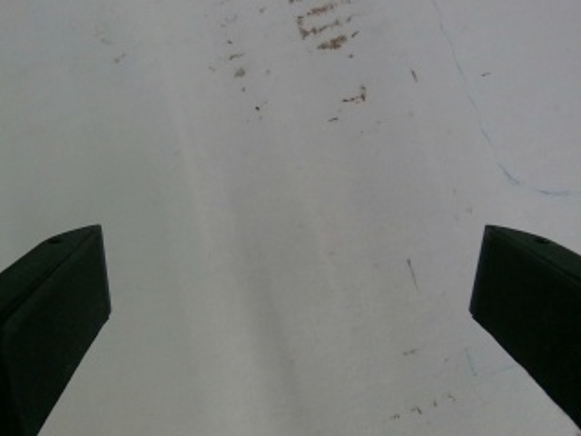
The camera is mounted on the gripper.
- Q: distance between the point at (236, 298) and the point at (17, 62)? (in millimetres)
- 181 mm
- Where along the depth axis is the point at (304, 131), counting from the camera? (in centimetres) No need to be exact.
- 21 cm
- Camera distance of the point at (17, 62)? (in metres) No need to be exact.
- 0.21 m
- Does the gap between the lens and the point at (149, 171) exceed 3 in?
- Yep
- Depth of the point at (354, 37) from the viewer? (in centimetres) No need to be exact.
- 22 cm
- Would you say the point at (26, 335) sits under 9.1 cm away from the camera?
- Yep
